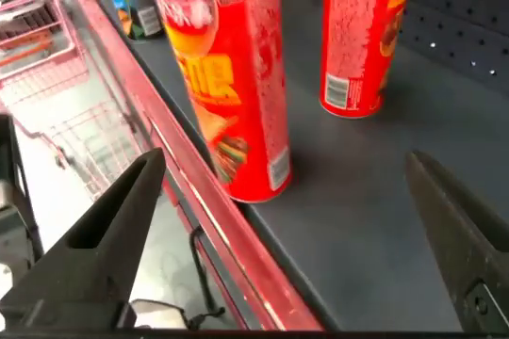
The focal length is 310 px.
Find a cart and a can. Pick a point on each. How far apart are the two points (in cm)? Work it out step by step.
Cart: at (27, 79), depth ≈ 92.5 cm
Can: at (363, 22), depth ≈ 24.5 cm
Gap in the image plane ≈ 78.7 cm
Depth gap = 92.5 - 24.5 = 68.0 cm
Distance = √(gap in the image plane² + depth gap²) = √(78.7² + 68.0²) = 104.0 cm
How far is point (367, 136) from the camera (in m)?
0.297
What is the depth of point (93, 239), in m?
0.086
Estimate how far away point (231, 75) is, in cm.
16.6
